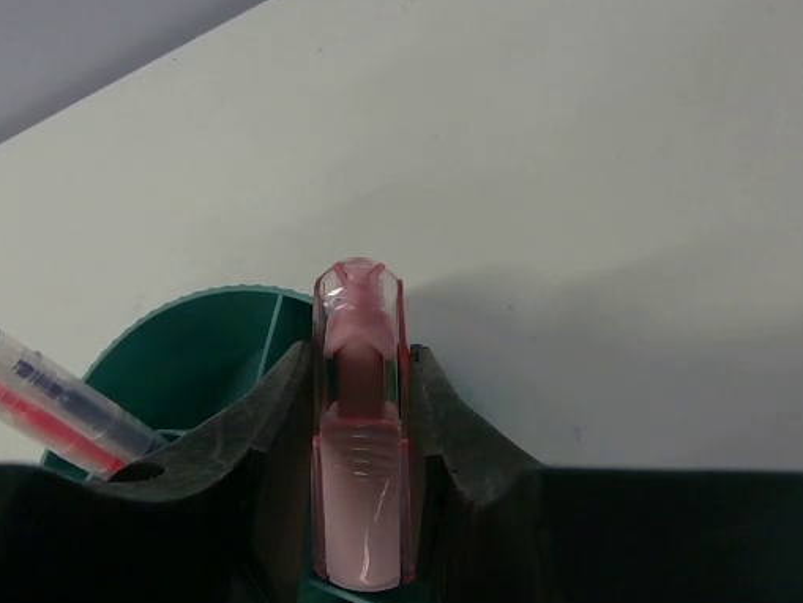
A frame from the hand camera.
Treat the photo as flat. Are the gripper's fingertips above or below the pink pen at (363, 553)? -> above
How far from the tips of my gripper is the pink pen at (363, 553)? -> roughly 1.7 in
